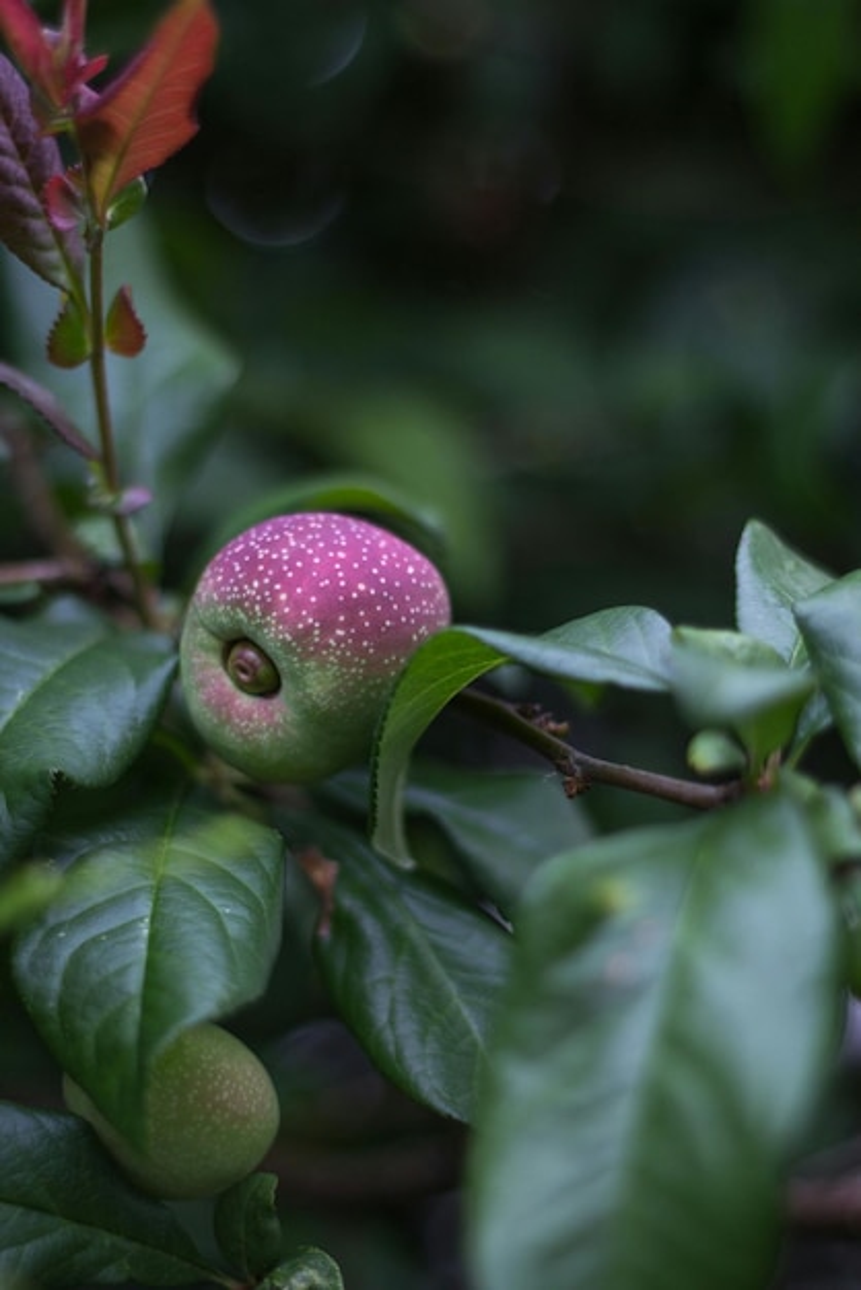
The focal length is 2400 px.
1. Estimate the camera's range to the purple speckled fruit at 303,641.
33.9 cm.
2. Do you think the leaf stem at 110,437 or the broad green leaf at 151,944 is closer to the camera?
The broad green leaf.
3. Give me the range from the camera to the spot at pixel 58,602.
42.5 cm.
4. distance from camera to the spot at pixel 99,860?
33.2 cm.
5. What's the camera's distance to the spot at pixel 9,711?
34.4 cm.
6. Is the gap between the camera and the spot at pixel 89,988 smaller than 39 cm? Return a boolean.
True
7. In the actual world, the spot at pixel 58,602 is how far from the broad green leaf at 151,944?
12.5 cm.
